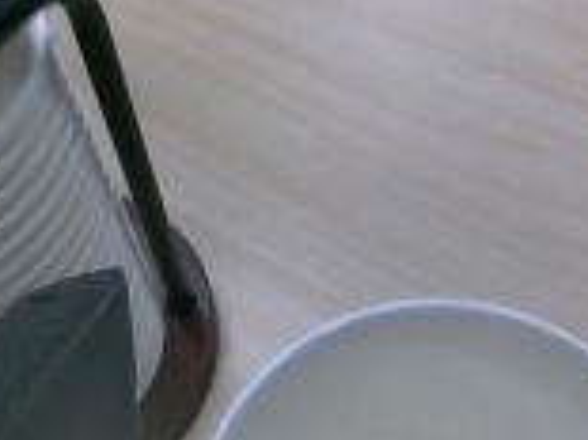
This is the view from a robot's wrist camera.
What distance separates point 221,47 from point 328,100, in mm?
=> About 51 millimeters apart.
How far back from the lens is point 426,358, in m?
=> Depth: 0.143 meters.
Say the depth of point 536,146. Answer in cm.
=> The camera is 27.3 centimeters from point 536,146.
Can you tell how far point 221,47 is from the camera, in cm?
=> Point 221,47 sits about 31.9 centimeters away.
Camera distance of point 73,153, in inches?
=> 6.5 inches.
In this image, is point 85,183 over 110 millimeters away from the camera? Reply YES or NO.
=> YES
